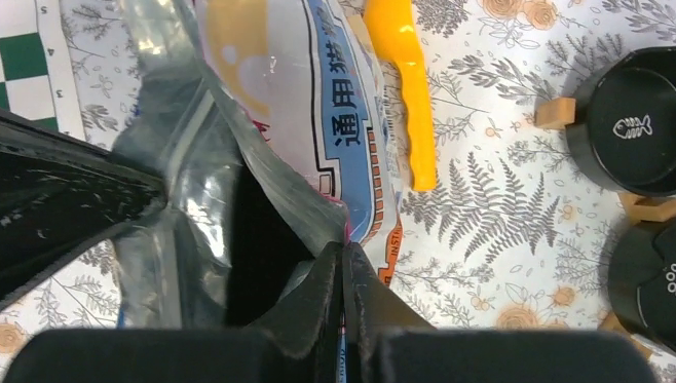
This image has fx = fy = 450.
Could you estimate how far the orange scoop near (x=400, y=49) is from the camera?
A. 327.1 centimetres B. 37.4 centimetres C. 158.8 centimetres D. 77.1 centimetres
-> B.
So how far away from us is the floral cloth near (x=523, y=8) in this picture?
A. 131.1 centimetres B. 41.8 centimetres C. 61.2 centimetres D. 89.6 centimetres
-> B.
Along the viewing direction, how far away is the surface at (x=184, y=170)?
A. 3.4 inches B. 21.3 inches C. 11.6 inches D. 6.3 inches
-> D.
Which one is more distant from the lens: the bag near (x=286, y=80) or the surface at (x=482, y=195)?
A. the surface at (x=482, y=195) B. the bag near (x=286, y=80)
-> A.
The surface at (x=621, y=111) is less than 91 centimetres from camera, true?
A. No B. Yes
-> B.
